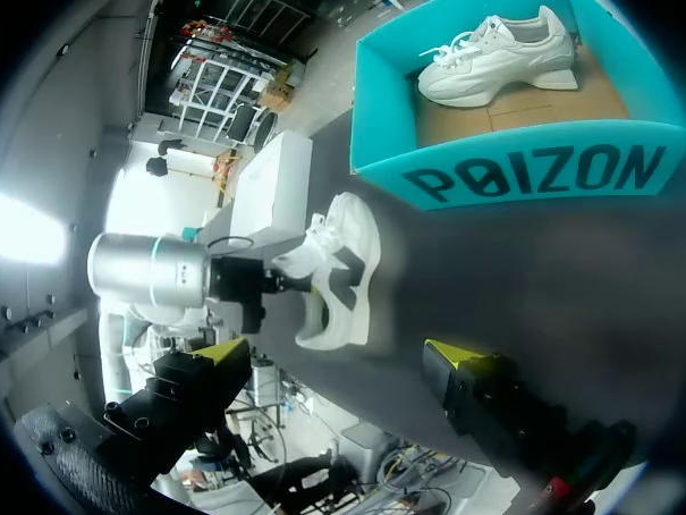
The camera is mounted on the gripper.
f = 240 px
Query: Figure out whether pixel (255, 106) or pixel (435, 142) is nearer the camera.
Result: Pixel (435, 142).
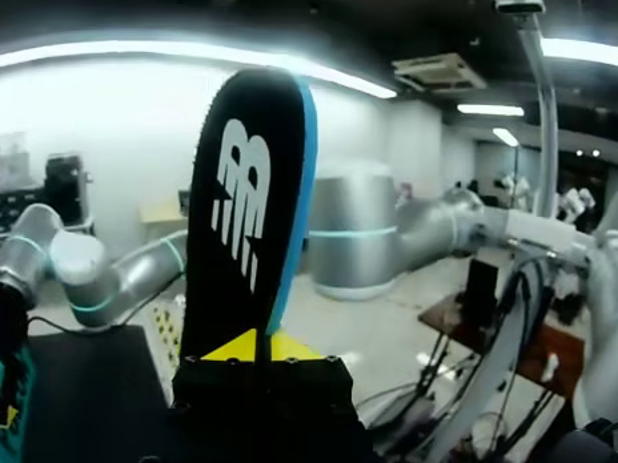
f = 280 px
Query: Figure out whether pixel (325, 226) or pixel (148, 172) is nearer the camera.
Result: Pixel (325, 226).
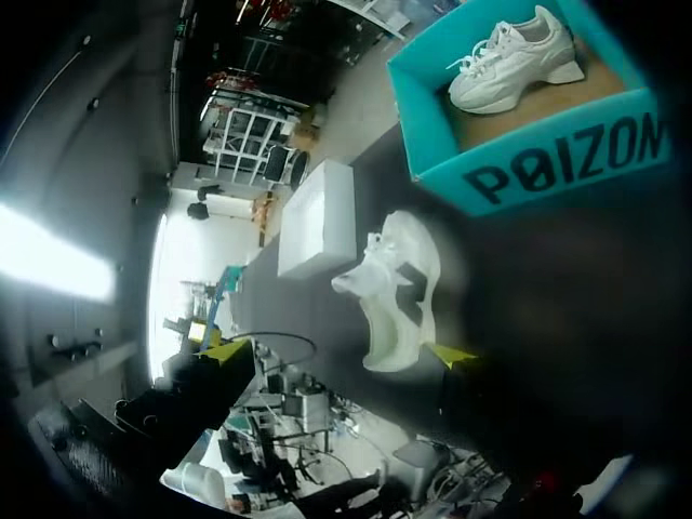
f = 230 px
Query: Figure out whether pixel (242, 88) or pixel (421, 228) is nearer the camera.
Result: Pixel (421, 228).
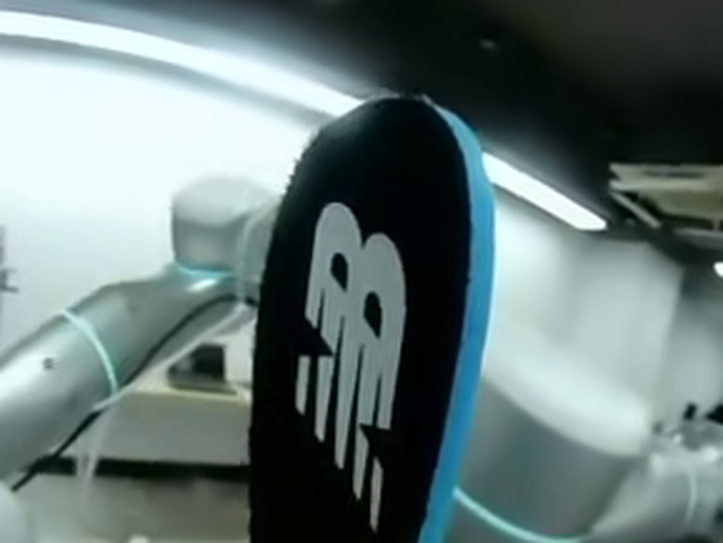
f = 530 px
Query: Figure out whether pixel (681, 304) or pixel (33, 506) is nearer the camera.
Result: Pixel (33, 506).
